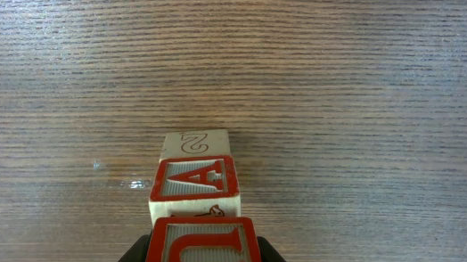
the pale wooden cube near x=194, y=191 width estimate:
3 centimeters
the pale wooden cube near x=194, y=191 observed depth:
10 centimeters
